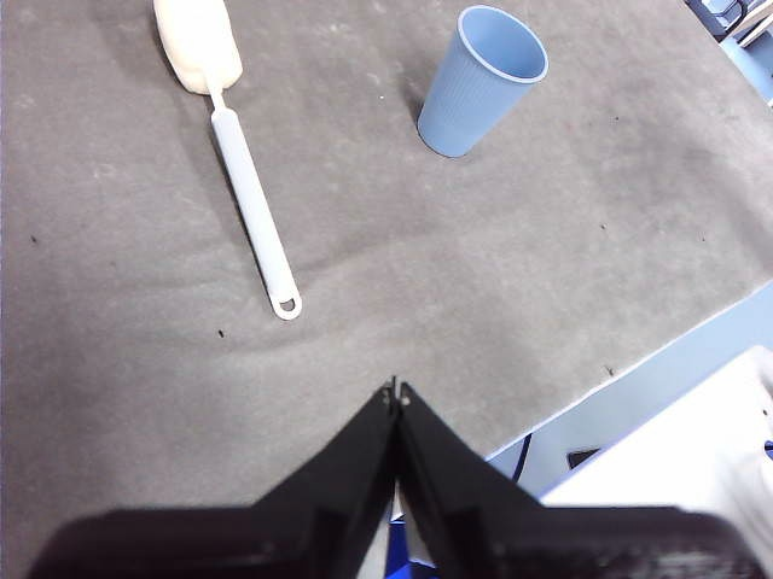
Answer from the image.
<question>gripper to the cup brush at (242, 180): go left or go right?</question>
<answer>Left.</answer>
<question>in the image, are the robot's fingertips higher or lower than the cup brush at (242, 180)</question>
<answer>Lower.</answer>
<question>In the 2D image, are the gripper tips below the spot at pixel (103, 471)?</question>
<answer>No.</answer>
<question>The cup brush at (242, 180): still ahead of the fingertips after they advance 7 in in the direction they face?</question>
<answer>Yes.</answer>
